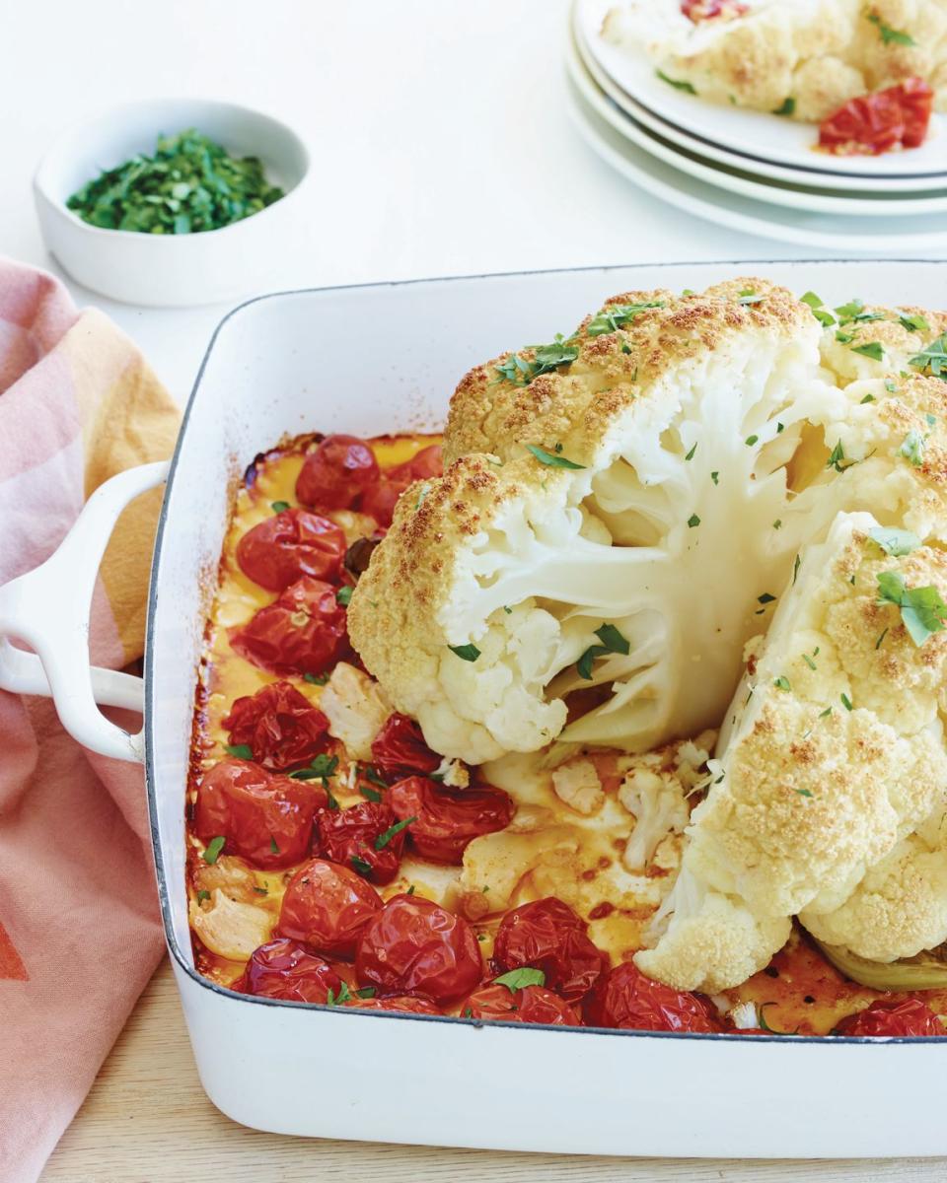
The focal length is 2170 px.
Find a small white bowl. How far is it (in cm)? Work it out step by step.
Position in the image: (168, 252)
Opposite edges: (40, 217), (298, 193)
Span in the image = √((298 - 40)² + (217 - 193)²) = 259 px
Physical span ≈ 9.1 cm
Distance from the camera = focal length · physical span / span in the image = 2170 · 9.1 / 259 = 76.2 cm
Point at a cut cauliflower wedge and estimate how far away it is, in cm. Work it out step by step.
Position in the image: (605, 524)
Opposite edges: (420, 723), (807, 308)
Span in the image = √((807 - 420)² + (723 - 308)²) = 567 px
Physical span ≈ 14.7 cm
Distance from the camera = focal length · physical span / span in the image = 2170 · 14.7 / 567 = 56.3 cm
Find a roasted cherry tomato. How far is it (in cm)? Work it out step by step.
Position in the image: (646, 1005)
Opposite edges: (590, 995), (720, 1019)
Span in the image = √((720 - 590)² + (1019 - 995)²) = 132 px
Physical span ≈ 3.2 cm
Distance from the camera = focal length · physical span / span in the image = 2170 · 3.2 / 132 = 52.6 cm
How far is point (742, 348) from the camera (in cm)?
55.0
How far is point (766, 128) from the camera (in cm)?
80.0
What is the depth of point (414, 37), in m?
0.963
